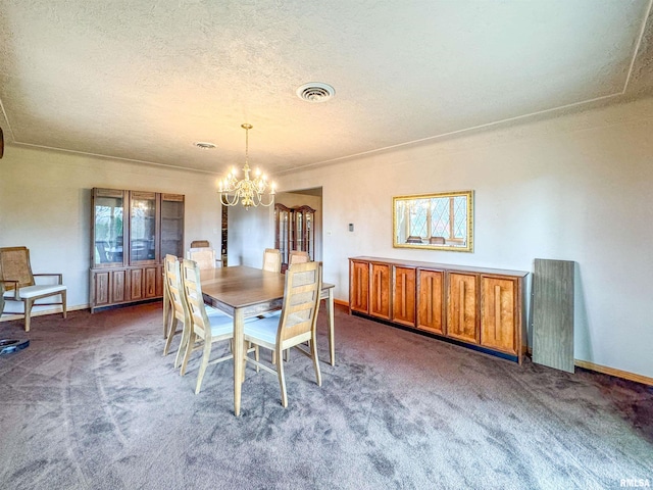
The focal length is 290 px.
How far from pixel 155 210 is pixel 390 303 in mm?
4125

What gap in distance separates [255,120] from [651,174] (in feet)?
11.9

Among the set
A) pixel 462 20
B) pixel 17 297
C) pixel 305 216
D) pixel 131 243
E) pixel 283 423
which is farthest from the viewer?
pixel 305 216

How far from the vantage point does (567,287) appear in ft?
9.14

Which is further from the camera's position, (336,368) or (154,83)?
(336,368)

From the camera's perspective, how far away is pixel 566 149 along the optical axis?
2.89 metres

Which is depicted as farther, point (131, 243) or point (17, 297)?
point (131, 243)

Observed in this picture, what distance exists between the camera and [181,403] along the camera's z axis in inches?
85.0

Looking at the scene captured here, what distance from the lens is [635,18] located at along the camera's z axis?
1.60 m

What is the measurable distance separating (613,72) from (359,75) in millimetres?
1840

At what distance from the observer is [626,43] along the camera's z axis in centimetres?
180

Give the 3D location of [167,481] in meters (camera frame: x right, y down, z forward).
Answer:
(-0.82, 1.22, 1.51)

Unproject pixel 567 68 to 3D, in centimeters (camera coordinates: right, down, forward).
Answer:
(172, -126, 209)

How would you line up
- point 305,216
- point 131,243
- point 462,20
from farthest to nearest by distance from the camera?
point 305,216
point 131,243
point 462,20

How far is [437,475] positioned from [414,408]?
1.89 feet

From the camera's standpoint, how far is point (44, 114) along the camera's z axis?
2936 mm

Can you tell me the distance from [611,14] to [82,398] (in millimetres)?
4185

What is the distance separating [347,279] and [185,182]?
3612 millimetres

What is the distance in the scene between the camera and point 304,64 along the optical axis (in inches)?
80.3

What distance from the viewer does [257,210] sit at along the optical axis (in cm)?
706

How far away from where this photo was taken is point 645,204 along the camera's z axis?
251cm

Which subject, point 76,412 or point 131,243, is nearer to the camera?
point 76,412

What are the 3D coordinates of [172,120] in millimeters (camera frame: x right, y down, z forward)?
(-1606, -1296, 3061)
